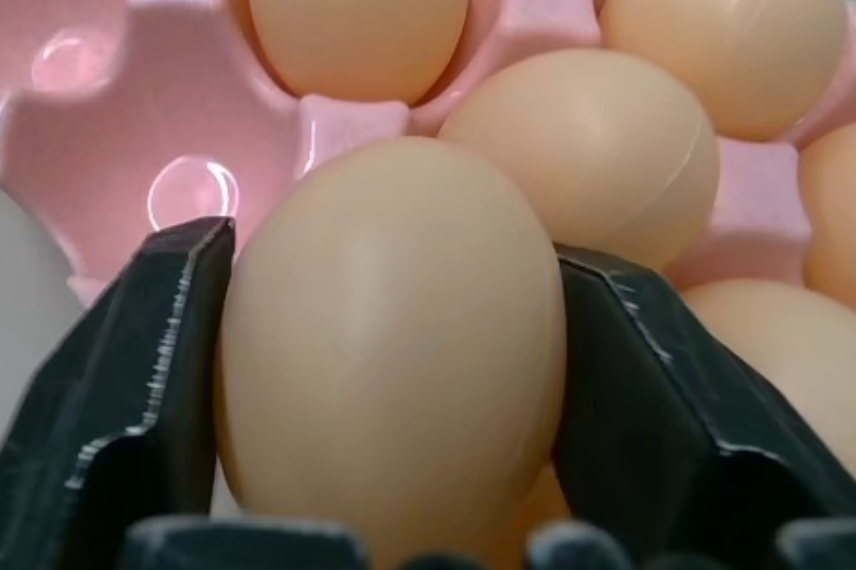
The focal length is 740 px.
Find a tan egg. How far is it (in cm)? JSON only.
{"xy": [603, 140], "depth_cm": 10.5}
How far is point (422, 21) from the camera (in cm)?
12.5
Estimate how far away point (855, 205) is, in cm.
11.9
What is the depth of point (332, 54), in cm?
12.5
